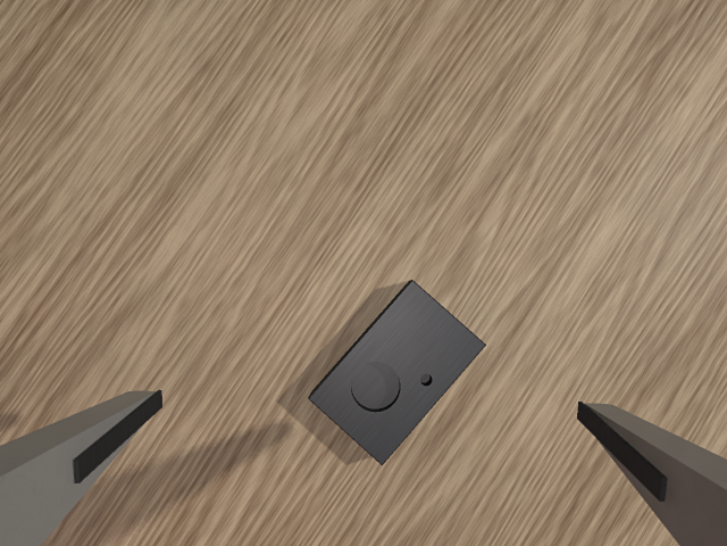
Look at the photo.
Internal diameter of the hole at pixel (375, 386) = 0.8 inches
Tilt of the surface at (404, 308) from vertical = 90 degrees
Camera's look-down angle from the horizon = 87 degrees
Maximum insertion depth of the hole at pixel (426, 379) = 0.3 inches
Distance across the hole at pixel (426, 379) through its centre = 0.2 inches
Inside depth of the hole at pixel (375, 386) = 0.2 inches
